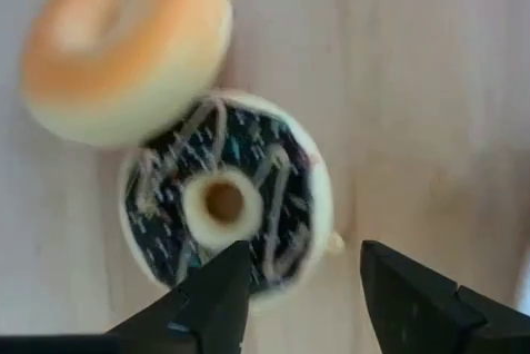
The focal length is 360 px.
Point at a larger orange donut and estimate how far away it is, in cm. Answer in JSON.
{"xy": [126, 60], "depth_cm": 10.6}
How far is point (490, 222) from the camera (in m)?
0.14
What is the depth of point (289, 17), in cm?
14.7
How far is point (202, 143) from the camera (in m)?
0.13
